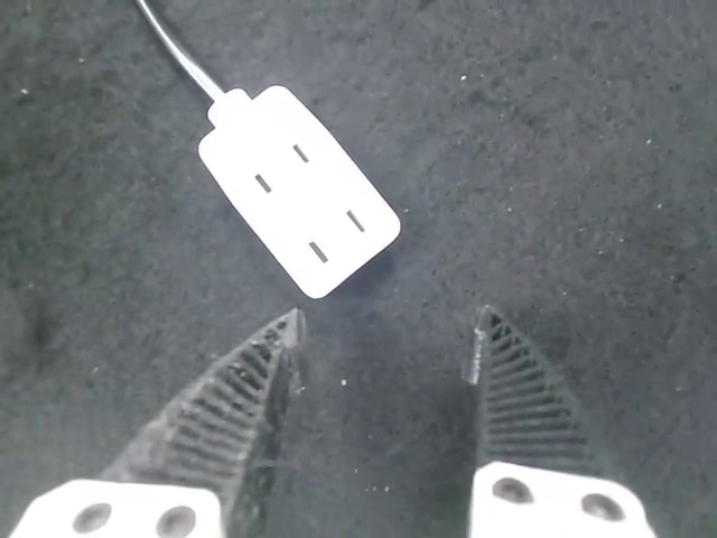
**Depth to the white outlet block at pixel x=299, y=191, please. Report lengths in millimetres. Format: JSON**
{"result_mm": 124}

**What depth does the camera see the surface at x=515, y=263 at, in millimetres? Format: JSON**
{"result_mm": 148}

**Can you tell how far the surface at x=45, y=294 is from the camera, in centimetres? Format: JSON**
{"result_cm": 13.9}

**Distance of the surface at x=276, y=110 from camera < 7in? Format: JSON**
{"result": true}

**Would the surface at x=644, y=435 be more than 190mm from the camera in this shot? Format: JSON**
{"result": false}

